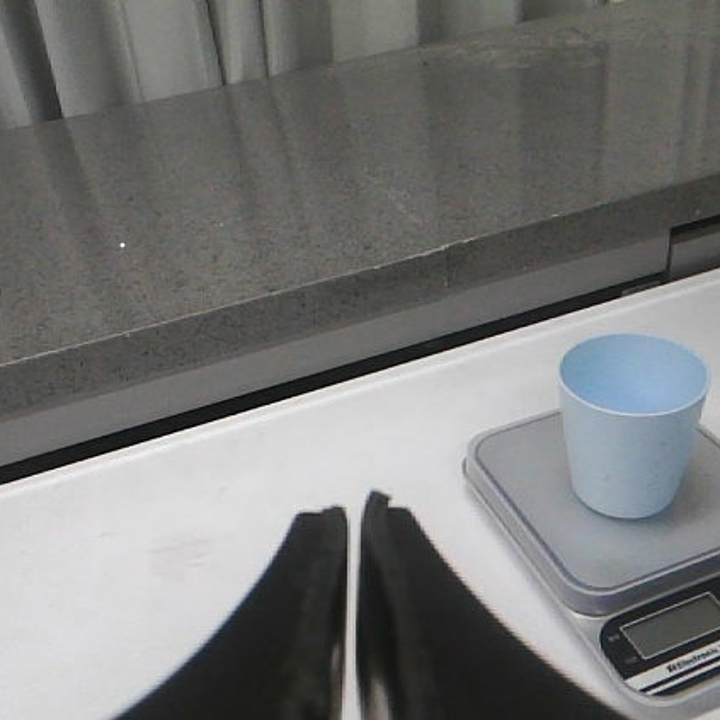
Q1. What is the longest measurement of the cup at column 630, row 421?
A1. 4.0 in.

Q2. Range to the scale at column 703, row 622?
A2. 16.6 in.

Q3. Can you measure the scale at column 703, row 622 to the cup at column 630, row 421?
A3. 4.3 in.

